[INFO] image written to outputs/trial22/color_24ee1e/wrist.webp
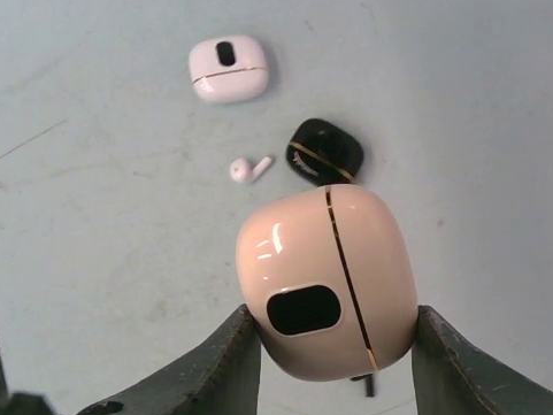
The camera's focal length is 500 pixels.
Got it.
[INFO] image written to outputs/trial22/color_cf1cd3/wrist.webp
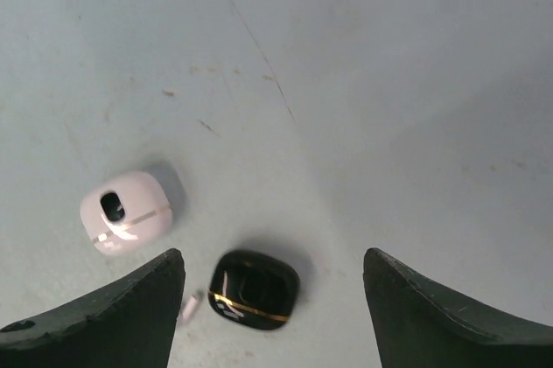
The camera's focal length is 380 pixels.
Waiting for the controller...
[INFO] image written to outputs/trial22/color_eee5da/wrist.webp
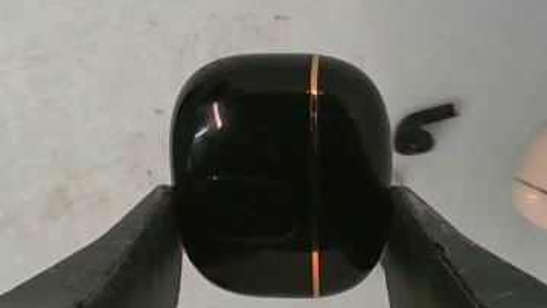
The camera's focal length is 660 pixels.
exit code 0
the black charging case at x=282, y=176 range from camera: 12.6 centimetres
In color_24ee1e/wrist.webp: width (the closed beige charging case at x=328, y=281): 4.2 centimetres
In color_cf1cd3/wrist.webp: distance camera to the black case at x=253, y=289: 21.9 centimetres
